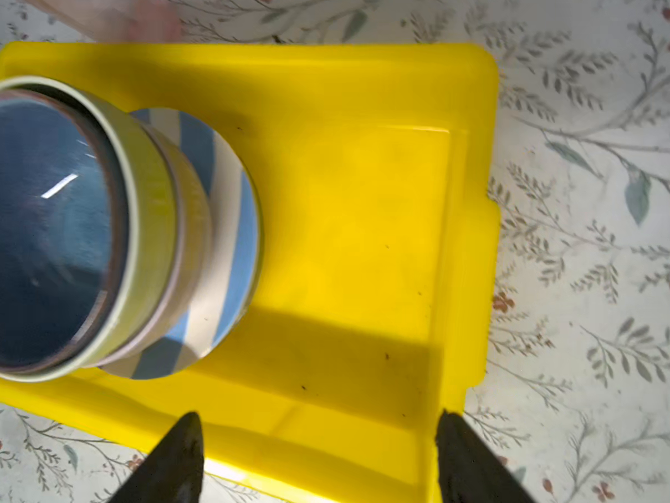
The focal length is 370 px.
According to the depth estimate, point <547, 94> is 10.8 in from the camera.
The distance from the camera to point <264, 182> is 12.6 in.
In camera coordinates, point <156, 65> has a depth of 9.7 in.
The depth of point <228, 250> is 11.1 in.
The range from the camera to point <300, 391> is 12.1 in.
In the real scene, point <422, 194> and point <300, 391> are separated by 6.9 in, point to point.
